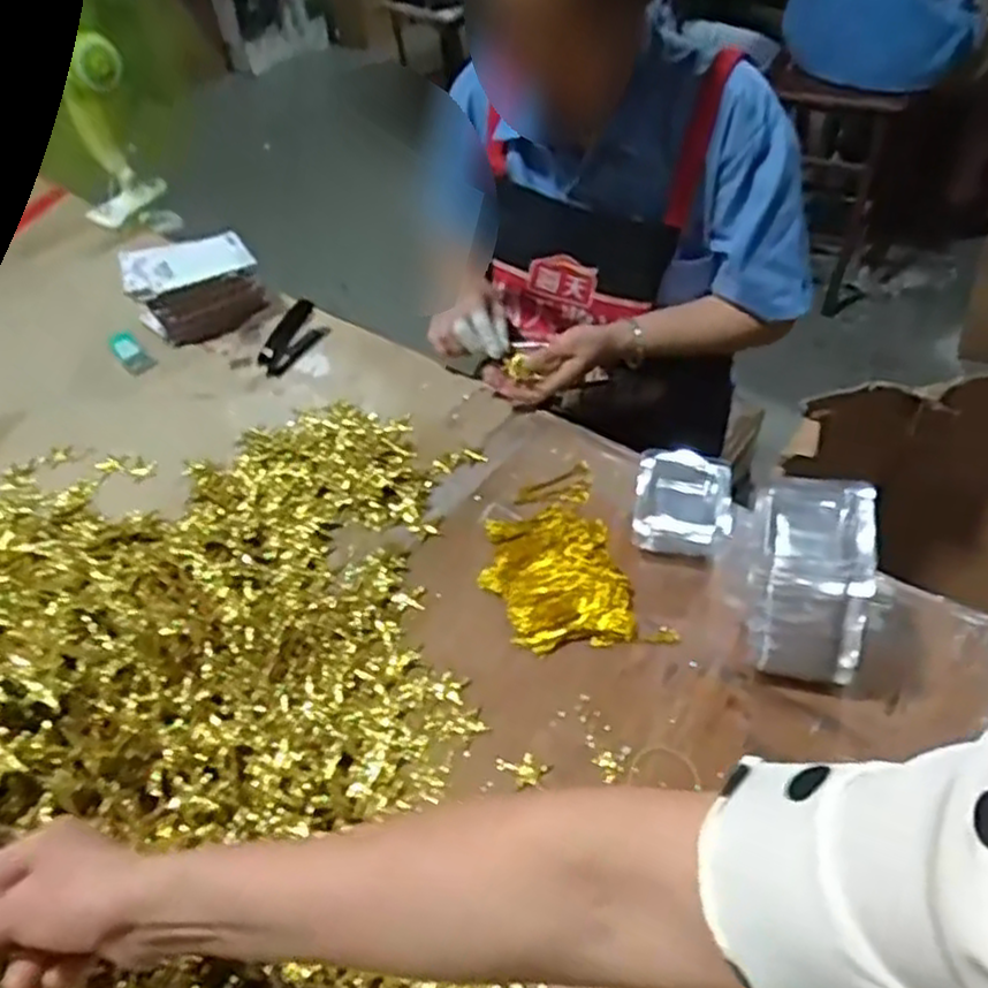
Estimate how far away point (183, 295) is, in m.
1.00
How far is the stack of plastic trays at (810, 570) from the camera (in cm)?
64.5
